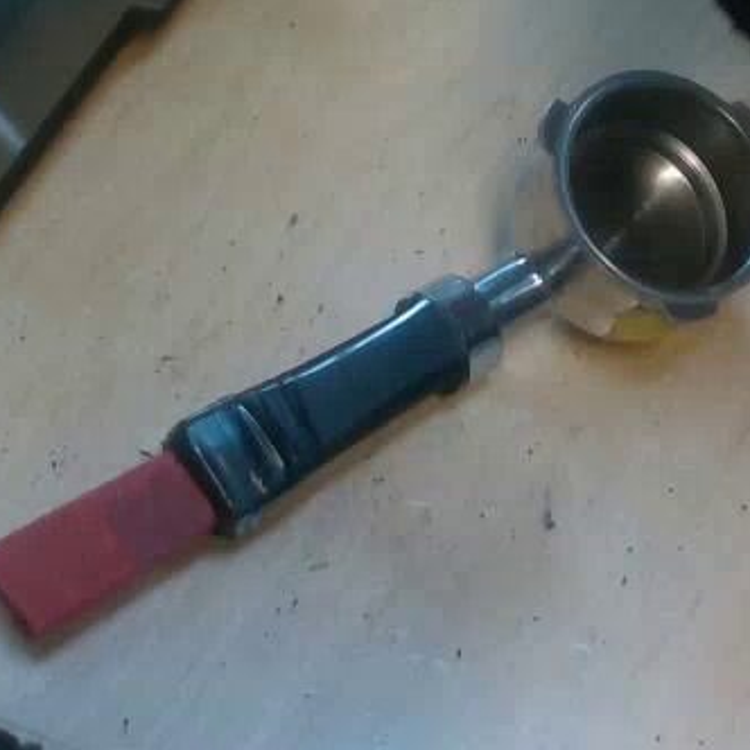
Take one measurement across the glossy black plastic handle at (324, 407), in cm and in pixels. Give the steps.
Real size ≈ 7.1 cm
Edges: (202, 483), (459, 324)
Apparent size = √((459 - 202)² + (483 - 324)²) = 302 px
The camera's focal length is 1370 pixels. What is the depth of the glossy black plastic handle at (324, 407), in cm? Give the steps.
Depth = focal length × real size / apparent size = 1370 × 7.1 / 302 = 32.2 cm
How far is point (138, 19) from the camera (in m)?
0.37
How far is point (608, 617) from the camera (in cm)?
31.8
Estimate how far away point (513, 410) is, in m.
0.34
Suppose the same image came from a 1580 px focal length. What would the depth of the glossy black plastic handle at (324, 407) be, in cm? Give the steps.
Depth = focal length × real size / apparent size = 1580 × 7.1 / 302 = 37.1 cm
